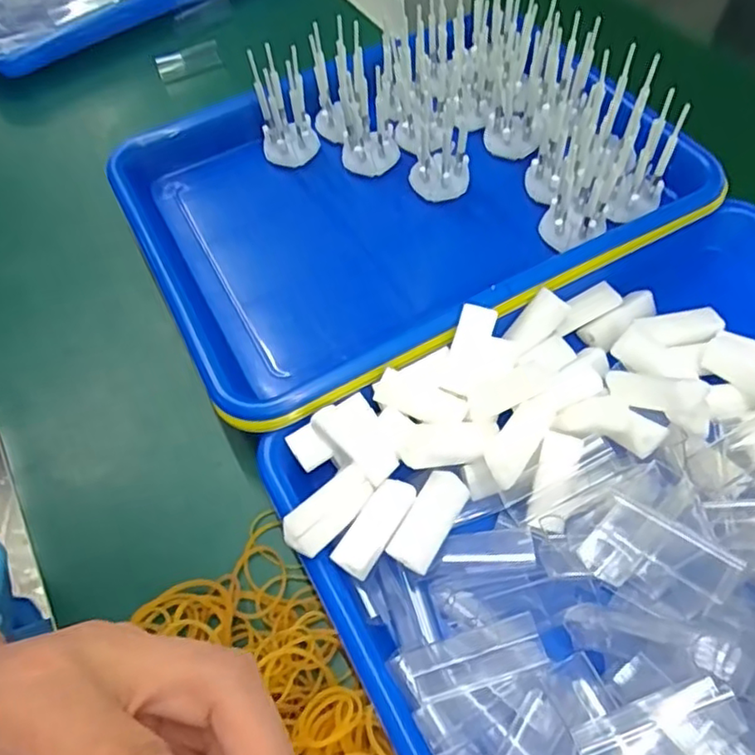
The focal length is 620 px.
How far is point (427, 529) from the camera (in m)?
0.283
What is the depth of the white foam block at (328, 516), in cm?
28.4
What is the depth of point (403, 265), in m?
0.385
